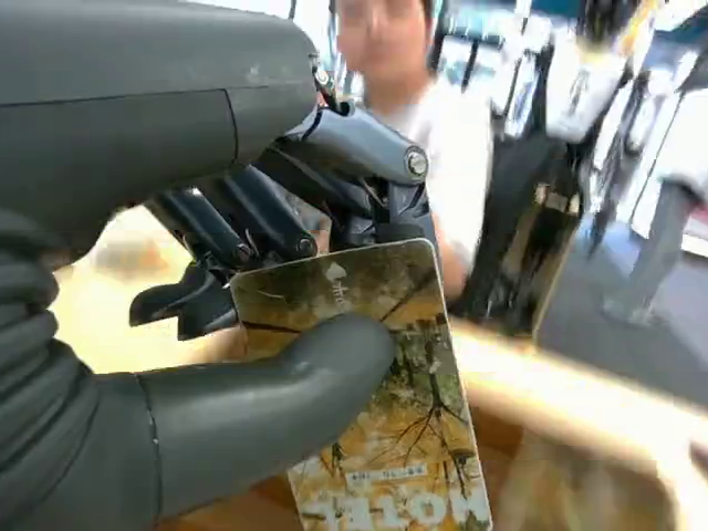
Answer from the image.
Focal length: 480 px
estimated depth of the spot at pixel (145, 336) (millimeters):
424
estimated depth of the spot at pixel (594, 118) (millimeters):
1750
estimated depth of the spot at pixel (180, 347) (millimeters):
421
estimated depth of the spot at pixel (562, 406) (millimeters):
476
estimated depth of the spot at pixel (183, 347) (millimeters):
422
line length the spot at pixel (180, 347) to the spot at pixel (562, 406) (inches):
15
